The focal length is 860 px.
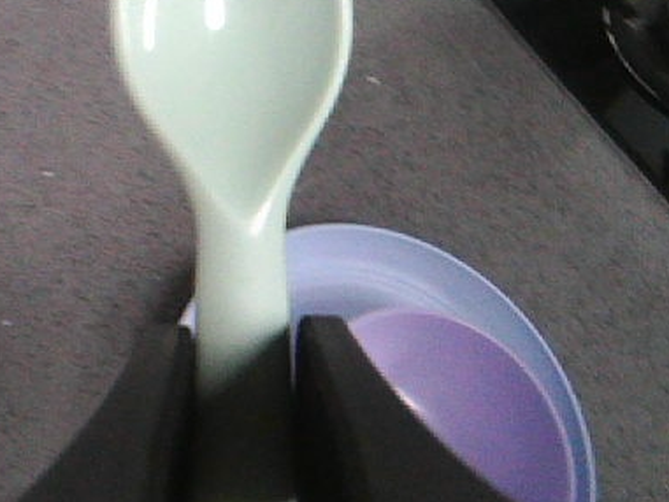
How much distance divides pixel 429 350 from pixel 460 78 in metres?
0.213

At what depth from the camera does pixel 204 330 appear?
0.115m

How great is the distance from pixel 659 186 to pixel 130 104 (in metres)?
0.358

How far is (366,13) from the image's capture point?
23.59 inches

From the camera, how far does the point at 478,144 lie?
0.574 meters

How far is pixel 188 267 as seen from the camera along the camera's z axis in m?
0.456

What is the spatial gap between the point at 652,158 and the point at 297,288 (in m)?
0.294

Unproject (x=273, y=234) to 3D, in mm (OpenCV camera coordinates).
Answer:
(-9, -2, 122)

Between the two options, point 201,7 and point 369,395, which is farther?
point 201,7

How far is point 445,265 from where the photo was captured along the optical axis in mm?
489

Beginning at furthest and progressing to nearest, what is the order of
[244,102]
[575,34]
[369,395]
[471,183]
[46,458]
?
[575,34], [471,183], [46,458], [244,102], [369,395]

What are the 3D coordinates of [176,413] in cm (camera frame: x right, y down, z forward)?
(-1.7, 1.7, 9.3)

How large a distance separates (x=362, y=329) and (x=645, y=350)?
185mm

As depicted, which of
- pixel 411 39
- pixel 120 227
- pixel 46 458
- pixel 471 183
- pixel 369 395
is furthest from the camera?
pixel 411 39

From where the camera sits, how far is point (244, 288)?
0.383 ft

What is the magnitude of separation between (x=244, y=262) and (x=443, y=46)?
1.704ft

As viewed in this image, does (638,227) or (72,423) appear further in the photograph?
(638,227)

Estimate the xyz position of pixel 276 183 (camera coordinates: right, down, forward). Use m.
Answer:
(-0.008, -0.010, 0.125)

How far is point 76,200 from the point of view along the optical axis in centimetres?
45.0

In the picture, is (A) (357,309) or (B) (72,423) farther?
(A) (357,309)

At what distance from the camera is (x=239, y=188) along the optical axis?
124mm

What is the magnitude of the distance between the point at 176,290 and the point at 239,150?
32.7 cm

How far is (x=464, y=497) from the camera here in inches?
3.14
